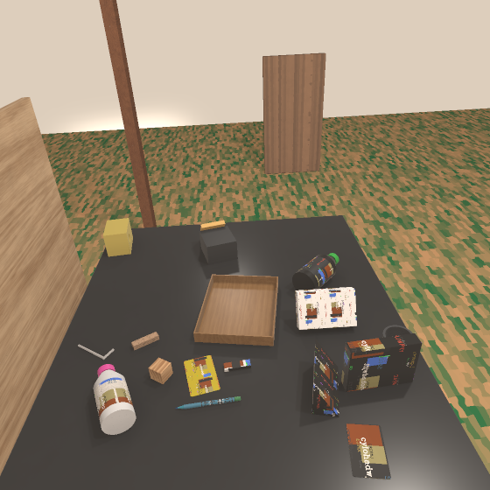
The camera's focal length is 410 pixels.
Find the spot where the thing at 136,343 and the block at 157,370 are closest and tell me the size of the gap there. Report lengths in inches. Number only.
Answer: 3
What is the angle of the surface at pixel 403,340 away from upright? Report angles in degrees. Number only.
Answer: 88
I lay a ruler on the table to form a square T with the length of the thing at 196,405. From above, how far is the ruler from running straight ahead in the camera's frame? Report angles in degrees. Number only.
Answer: 9
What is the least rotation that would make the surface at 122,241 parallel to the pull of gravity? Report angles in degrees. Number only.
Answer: 0
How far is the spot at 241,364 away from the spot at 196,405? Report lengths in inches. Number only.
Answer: 5
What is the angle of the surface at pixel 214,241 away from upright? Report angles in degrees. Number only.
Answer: 88
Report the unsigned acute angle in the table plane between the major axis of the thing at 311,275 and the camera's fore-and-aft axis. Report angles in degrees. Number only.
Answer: 42
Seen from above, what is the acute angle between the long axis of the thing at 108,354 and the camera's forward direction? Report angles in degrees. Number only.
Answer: 58
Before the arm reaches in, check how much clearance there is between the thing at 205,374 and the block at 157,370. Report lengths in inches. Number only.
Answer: 1
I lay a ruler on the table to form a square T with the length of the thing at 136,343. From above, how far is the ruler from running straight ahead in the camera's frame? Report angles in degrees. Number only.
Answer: 32
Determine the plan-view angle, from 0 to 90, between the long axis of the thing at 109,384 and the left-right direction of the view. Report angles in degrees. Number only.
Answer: 64
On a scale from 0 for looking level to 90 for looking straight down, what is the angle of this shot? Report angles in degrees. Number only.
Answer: 31
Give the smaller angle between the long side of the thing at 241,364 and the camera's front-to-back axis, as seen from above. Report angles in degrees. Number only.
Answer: 83
